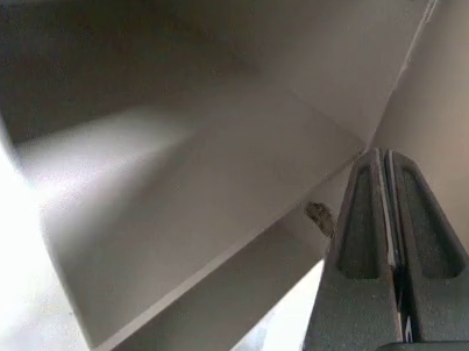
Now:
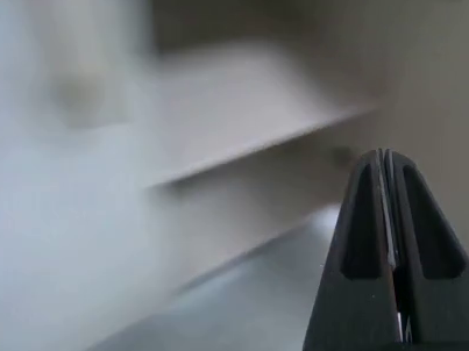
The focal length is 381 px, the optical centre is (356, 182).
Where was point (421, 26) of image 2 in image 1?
[423, 57]
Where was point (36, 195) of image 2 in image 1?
out of view
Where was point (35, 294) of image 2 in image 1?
out of view
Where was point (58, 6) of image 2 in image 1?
out of view
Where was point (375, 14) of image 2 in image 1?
[357, 46]
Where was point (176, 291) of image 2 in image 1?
out of view
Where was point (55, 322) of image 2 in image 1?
out of view
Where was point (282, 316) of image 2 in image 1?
out of view
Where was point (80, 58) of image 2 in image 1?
out of view
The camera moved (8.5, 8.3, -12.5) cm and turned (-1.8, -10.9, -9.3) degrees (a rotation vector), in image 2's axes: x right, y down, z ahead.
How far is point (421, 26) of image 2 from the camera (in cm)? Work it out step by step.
Match in image 1: (423, 57)
Lens distortion: small
Without the rotation = (423, 57) rotated by (1.8, 10.9, 9.3) degrees = (524, 55)
Parallax in x = 524 - 421 = 103 px
Pixels from centre = 524 - 356 = 168 px
Depth = (focal length * move right - pixels from centre * move ahead) / parallax = (381 * 8.5 - 168 * (-12.5)) / 103 = (3238.5 - (-2100)) / 103 = 5338.5 / 103 = 51.8 cm
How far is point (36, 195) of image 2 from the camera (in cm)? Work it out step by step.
Match in image 1: out of view, so can't triangulate
Estimated depth ≈ 31.9 cm
